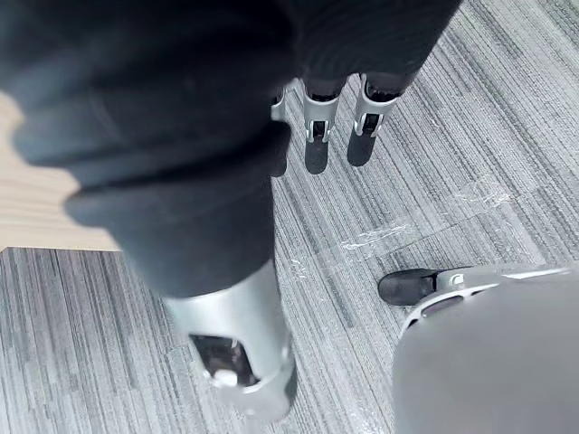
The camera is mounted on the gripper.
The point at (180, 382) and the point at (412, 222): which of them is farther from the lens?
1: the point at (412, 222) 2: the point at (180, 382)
2: the point at (180, 382)
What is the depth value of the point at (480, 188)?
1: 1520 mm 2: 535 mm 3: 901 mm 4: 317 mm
2: 535 mm
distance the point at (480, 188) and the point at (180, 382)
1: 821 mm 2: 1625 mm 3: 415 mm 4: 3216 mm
1: 821 mm
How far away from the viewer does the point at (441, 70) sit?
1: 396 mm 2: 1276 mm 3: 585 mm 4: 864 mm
3: 585 mm
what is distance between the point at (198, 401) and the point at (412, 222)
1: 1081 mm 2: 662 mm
2: 662 mm
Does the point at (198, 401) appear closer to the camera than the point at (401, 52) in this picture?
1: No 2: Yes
1: No
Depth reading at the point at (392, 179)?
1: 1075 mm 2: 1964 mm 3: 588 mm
3: 588 mm
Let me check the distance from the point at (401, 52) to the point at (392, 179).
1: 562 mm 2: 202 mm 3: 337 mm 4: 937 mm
1: 562 mm
